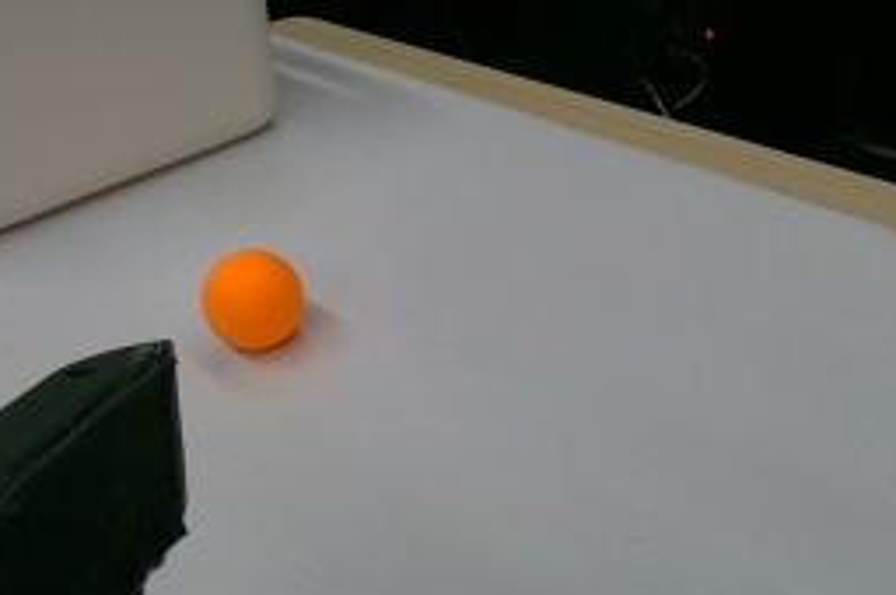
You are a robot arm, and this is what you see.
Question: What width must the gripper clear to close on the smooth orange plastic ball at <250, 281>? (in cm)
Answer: Approximately 3.8 cm

